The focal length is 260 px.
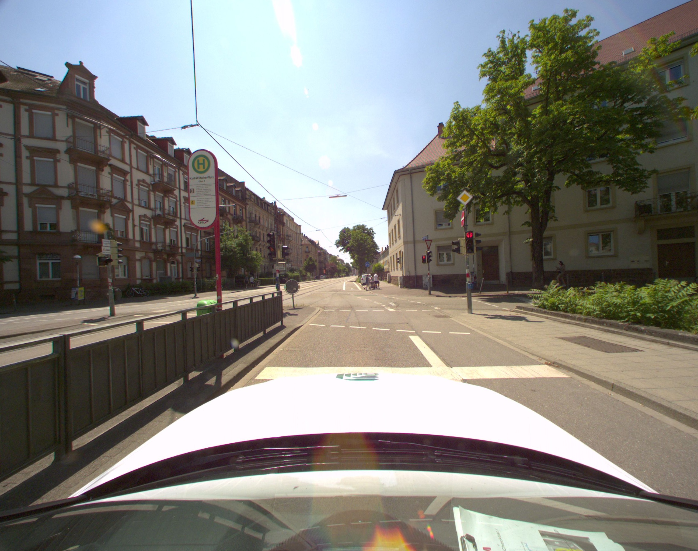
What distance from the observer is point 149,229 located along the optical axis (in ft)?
90.8

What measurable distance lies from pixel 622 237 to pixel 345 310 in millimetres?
18111

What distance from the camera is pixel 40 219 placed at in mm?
20255

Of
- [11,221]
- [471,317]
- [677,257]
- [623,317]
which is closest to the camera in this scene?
[623,317]

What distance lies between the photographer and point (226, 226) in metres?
38.0

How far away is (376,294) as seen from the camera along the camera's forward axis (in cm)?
2062

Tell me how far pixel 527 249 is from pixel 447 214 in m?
7.81

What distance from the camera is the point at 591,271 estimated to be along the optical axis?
1708 cm

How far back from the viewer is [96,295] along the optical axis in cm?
2191

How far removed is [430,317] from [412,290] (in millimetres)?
12081

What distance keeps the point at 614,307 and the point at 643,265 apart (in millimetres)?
14593

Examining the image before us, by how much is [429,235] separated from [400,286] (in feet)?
17.1

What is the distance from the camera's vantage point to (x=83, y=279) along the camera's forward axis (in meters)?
21.3

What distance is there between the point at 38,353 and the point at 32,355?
9.2 inches

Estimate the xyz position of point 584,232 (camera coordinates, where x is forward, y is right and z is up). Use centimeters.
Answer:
(1729, 1528, 270)

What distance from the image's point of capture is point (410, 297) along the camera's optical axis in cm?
1615

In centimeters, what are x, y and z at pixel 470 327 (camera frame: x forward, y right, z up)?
(736, 328, -149)

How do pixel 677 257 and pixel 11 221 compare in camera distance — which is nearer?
pixel 677 257

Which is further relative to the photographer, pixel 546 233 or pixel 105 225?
pixel 105 225

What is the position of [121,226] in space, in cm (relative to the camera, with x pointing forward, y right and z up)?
(2441, -2172, 439)

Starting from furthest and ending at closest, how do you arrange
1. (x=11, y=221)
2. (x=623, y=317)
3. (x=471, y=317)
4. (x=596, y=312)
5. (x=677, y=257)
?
(x=11, y=221) > (x=677, y=257) > (x=471, y=317) > (x=596, y=312) > (x=623, y=317)

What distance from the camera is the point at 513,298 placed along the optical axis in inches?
524

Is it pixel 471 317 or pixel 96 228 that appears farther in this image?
pixel 96 228
